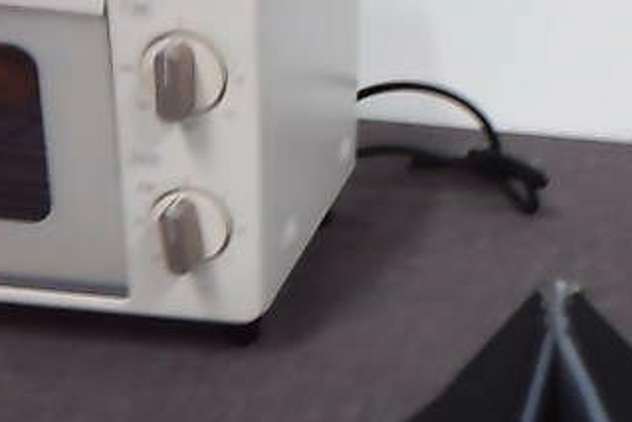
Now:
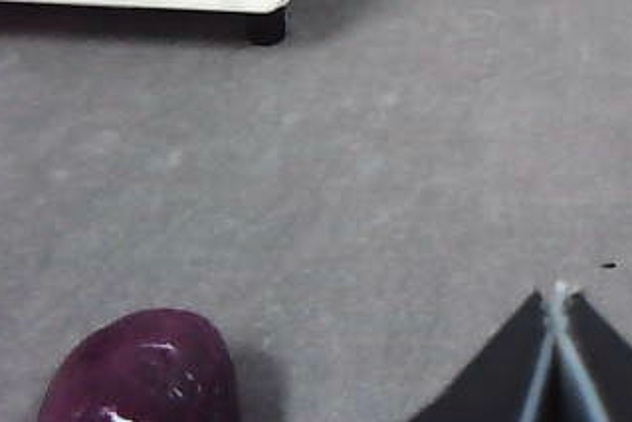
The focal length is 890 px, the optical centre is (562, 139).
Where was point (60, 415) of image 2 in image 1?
out of view
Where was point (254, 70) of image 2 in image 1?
[225, 375]
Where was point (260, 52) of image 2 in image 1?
[232, 355]
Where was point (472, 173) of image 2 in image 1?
out of view
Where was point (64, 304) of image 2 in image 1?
out of view
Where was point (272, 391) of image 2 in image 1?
out of view
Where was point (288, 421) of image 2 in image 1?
out of view
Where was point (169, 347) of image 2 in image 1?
out of view
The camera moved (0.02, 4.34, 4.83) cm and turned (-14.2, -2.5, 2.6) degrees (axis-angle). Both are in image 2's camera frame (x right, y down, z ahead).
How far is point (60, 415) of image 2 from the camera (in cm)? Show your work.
Same point in image 1: out of view, so can't triangulate
Depth by eye ≈ 20.7 cm
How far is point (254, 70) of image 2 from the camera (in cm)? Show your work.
Same point in image 1: (225, 375)
Lens distortion: small
Corrected for the turn = (225, 375) rotated by (14.2, 2.5, -2.6) degrees = (285, 161)
Shift in y = 161 − 70 = 91 px
Pixels from centre = 161 − 139 = 22 px
Depth = (focal length × move down − pixels from centre × move ahead) / shift = (890 × 4.34 − 22 × 4.83) / 91 = (3862.6 − 106.26) / 91 = 3756.34 / 91 = 41.3 cm
